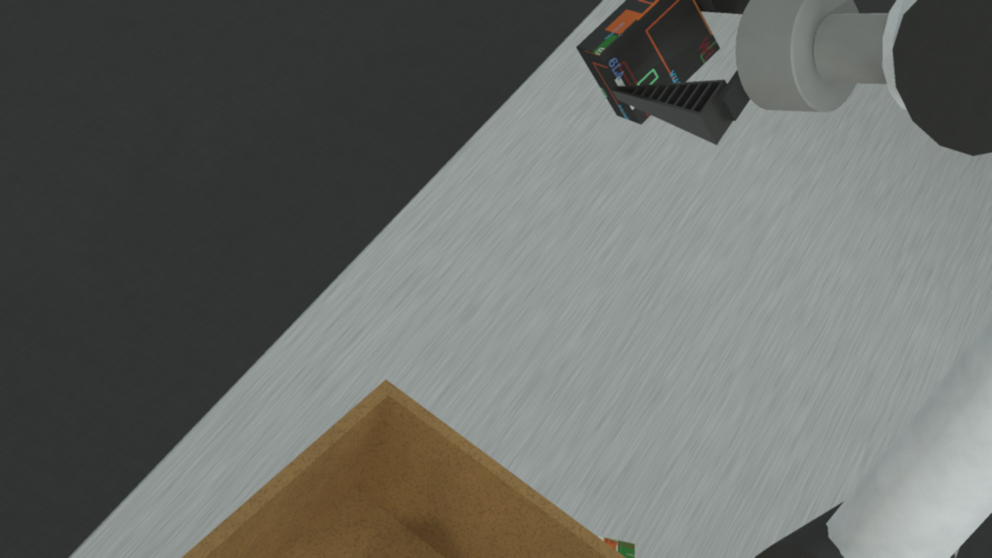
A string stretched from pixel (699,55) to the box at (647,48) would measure 0.05 m.
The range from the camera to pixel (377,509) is 1.26 m.
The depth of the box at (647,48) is 1.15 m.
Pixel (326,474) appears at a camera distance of 1.18 m.
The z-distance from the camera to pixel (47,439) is 2.21 m.
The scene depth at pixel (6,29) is 2.77 m.
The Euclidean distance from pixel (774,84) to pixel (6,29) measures 2.02 m.
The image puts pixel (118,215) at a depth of 2.54 m.
